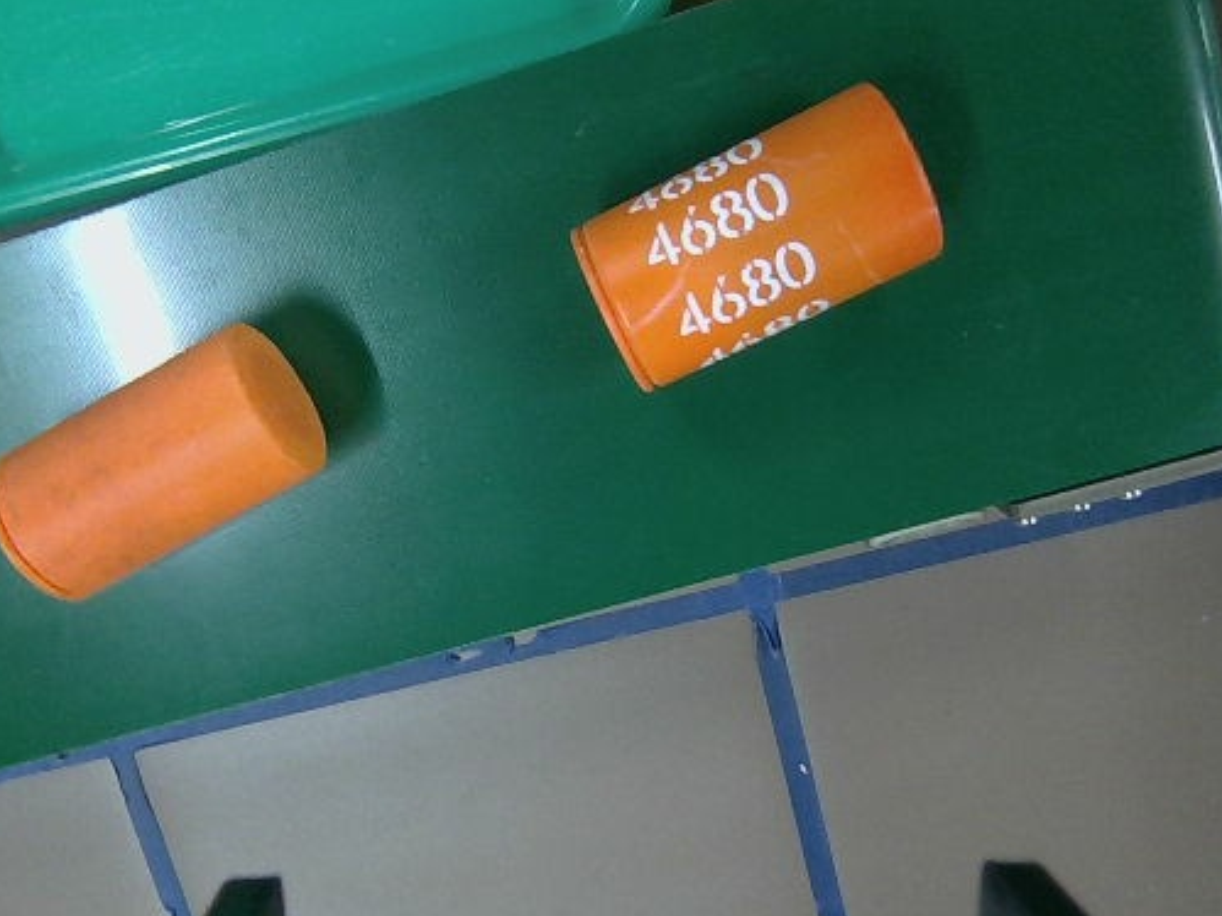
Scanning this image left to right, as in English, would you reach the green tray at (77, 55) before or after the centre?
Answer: Before
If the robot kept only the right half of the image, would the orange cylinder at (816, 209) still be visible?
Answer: Yes
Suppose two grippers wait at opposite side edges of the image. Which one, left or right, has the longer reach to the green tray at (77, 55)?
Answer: Right
